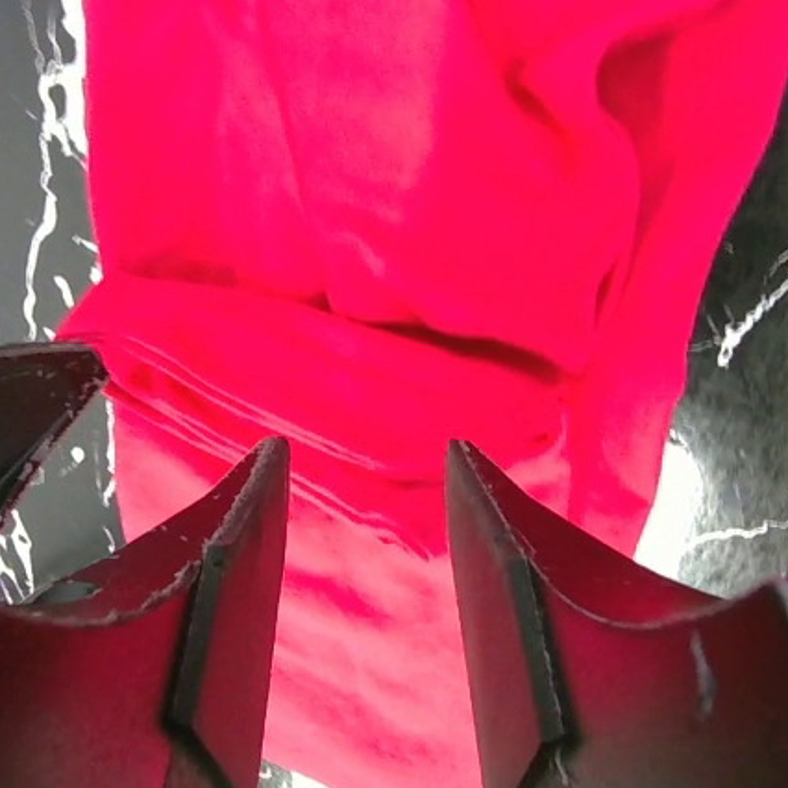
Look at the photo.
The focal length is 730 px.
Prompt: My fingers vs the red cloth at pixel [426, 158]: how far apart, left to right? I need it in cm.
Response: right by 1.5 cm

Prompt: Robot self-check: advance 12 cm in gripper direction; still short of the red cloth?
[A] No [B] Yes
Response: [A]

